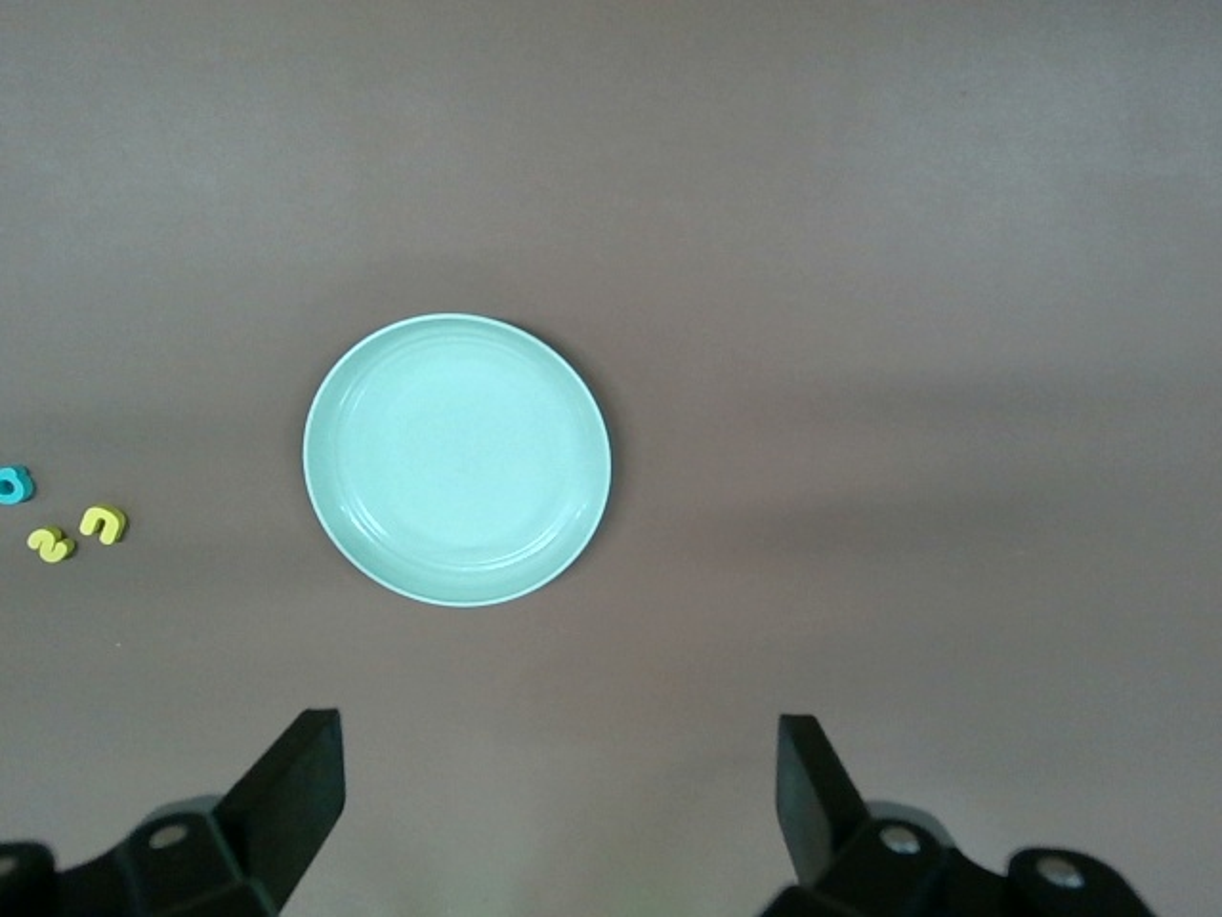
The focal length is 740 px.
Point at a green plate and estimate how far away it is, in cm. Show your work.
Pixel: (457, 461)
Edges: (304, 460), (610, 460)
Apparent size = 610 - 304 = 306 px
Actual size: about 19.9 cm
Depth = focal length * actual size / apparent size = 740 * 19.9 / 306 = 48.1 cm
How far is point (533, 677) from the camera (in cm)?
55.4
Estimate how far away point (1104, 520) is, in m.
0.530
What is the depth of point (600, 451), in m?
0.486
